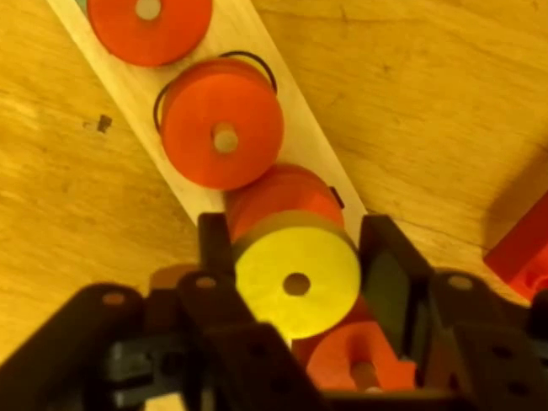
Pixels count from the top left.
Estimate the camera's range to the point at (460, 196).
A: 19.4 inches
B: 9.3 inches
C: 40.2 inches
B

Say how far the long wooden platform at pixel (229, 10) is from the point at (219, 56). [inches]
0.6 inches.

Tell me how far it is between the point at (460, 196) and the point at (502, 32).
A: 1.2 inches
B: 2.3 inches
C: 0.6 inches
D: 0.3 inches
B

